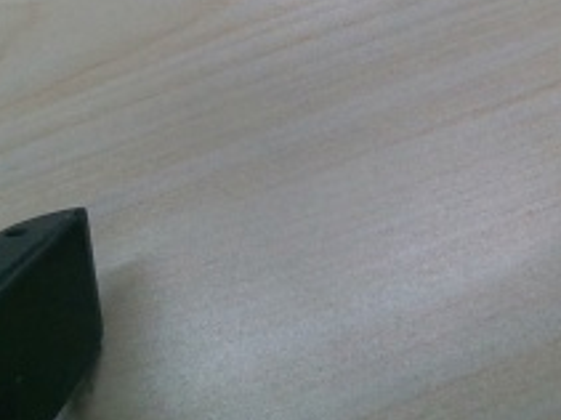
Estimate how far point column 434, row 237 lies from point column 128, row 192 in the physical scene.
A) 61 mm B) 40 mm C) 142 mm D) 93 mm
A
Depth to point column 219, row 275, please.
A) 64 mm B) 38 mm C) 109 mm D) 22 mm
C
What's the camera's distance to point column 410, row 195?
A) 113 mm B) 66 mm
A
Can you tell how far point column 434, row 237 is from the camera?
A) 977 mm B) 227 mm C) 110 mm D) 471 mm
C
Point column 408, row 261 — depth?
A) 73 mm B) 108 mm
B
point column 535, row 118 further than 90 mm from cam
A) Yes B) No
A
